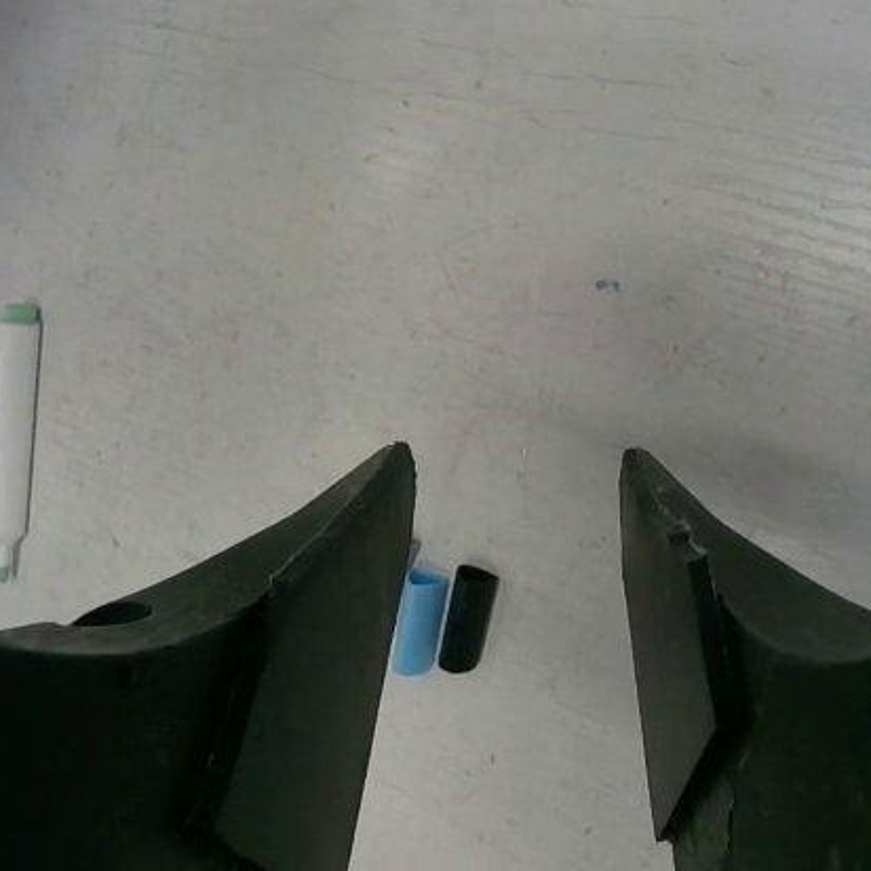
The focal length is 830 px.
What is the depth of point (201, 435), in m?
0.292
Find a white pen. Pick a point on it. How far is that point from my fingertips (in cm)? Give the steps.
Where the fingertips would meet: pixel (513, 469), depth ≈ 14.9 cm
White pen: pixel (22, 327), depth ≈ 31.4 cm
Forward = object depth − fingertip depth = 31.4 − 14.9 = 16.5 cm
Right of the fingertips ≈ -19.6 cm
Down from the fingertips ≈ -3.5 cm
Distance = √(forward² + right² + down²) = √(16.5² + (-19.6)² + (-3.5)²) = 25.9 cm
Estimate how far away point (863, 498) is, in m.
0.207
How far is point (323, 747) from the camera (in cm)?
9.4
